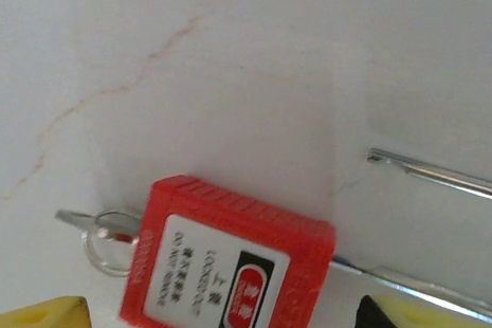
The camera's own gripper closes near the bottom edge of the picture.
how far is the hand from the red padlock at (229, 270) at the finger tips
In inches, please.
approx 0.4 inches
